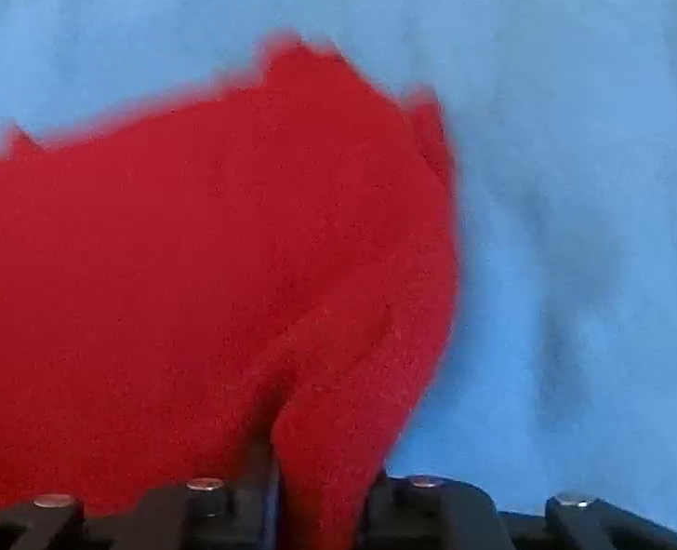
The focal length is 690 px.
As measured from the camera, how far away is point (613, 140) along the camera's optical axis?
21.9 cm

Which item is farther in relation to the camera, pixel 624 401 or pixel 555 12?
pixel 555 12

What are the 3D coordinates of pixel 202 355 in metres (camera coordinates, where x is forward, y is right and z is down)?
(0.191, -0.038, 0.022)

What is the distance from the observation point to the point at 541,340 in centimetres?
18.7

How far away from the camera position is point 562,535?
81 mm

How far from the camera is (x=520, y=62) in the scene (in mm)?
256

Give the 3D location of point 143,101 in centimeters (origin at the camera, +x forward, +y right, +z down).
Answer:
(32.2, -9.4, -8.5)

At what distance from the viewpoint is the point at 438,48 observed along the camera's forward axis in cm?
27.6

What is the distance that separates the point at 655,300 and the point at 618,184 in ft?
0.15

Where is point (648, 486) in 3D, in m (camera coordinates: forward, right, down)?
(0.153, 0.077, 0.051)

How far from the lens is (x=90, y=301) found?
21.6 cm

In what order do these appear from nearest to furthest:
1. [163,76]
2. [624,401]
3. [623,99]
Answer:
[624,401]
[623,99]
[163,76]

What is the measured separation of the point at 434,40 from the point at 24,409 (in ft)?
0.70

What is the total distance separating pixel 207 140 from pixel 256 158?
0.03 m

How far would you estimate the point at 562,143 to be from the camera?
0.23m

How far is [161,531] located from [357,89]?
191mm

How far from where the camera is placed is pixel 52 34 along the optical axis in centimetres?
42.5

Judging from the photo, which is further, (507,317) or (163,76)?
(163,76)

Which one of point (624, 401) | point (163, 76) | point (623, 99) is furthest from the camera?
point (163, 76)

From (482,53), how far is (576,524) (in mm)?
222

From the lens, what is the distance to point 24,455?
0.19 m

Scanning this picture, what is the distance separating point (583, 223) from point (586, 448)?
0.07 meters
